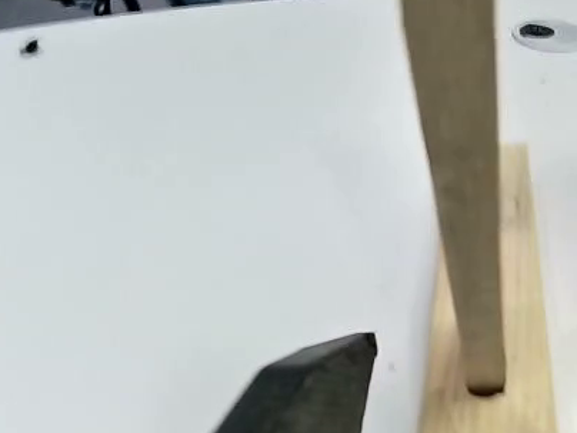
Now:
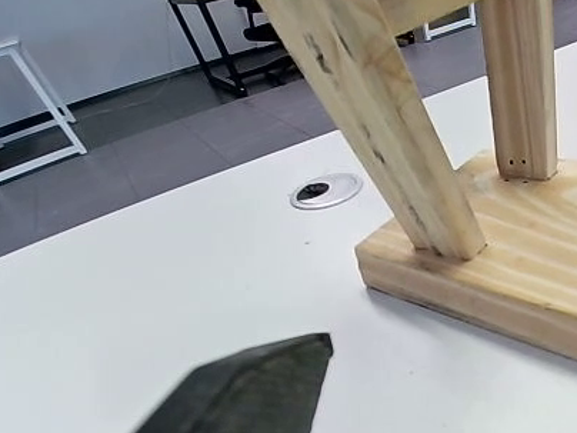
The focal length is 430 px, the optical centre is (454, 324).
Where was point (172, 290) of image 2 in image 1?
[398, 91]
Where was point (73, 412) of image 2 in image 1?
[318, 178]
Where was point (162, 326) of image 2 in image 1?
[396, 123]
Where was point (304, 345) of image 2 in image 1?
on the gripper
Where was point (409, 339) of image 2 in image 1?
out of view
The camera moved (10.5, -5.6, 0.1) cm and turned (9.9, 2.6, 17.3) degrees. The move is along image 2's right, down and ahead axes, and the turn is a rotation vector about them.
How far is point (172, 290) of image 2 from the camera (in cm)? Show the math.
Same point in image 1: (398, 91)
Lens distortion: small
With the camera's turn undone = (398, 91) rotated by (-9.9, -2.6, -17.3) degrees = (331, 205)
Parallax in x = 331 − 172 = 159 px
Pixels from centre = 331 − 454 = -123 px
Depth = (focal length × move right − pixels from centre × move ahead) / parallax = (430 × 10.5 − (-123) × 0.1) / 159 = (4515 − (-12.3)) / 159 = 4527.3 / 159 = 28.5 cm
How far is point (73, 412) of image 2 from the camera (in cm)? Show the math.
Same point in image 1: (318, 178)
Lens distortion: small
With the camera's turn undone = (318, 178) rotated by (-9.9, -2.6, -17.3) degrees = (276, 303)
Parallax in x = 276 − 73 = 203 px
Pixels from centre = 276 − 454 = -178 px
Depth = (focal length × move right − pixels from centre × move ahead) / parallax = (430 × 10.5 − (-178) × 0.1) / 203 = (4515 − (-17.8)) / 203 = 4532.8 / 203 = 22.3 cm
